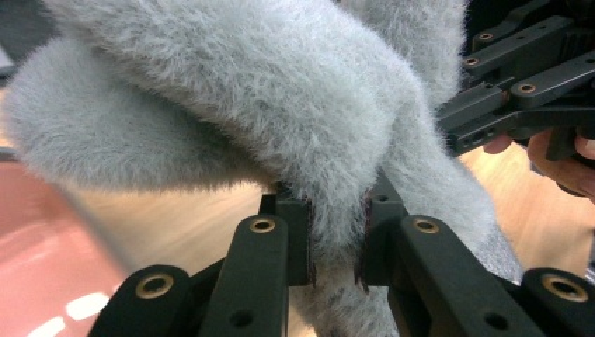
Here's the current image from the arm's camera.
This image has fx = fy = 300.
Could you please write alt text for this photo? Black gripper jaws pinch a fuzzy grey item above a wood-toned surface, with part of a hand visible at the right.
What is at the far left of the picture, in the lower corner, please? A smooth, shiny pinkish-red surface
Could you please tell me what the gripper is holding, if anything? Something soft, grey and fuzzy
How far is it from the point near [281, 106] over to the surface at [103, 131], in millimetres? Approx. 47 mm.
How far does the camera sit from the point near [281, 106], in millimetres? Approx. 73 mm.
